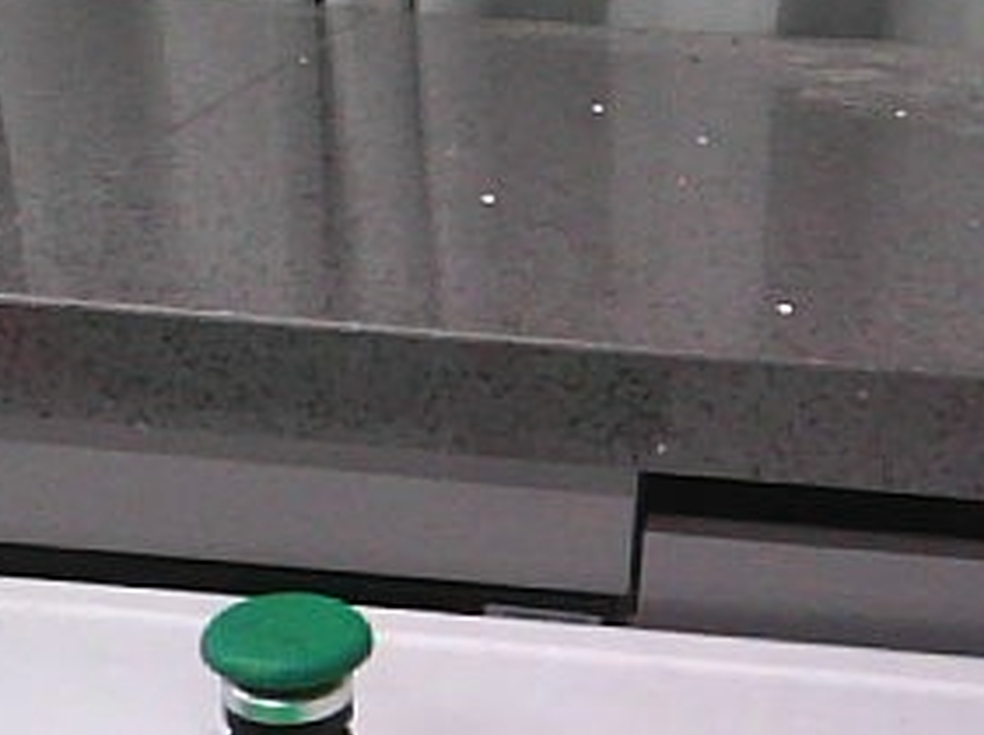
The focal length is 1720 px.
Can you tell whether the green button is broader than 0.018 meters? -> Yep.
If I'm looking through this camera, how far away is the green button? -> 0.382 meters.
